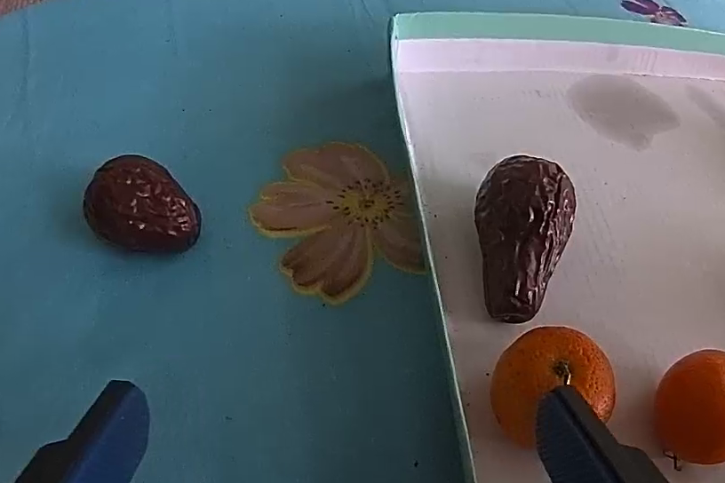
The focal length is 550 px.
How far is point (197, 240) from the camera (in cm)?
19.6
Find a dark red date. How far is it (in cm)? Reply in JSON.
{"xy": [142, 201], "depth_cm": 17.9}
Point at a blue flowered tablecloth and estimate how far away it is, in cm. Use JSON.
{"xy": [150, 320], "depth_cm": 17.6}
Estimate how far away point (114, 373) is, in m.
0.16
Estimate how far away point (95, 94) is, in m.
0.24
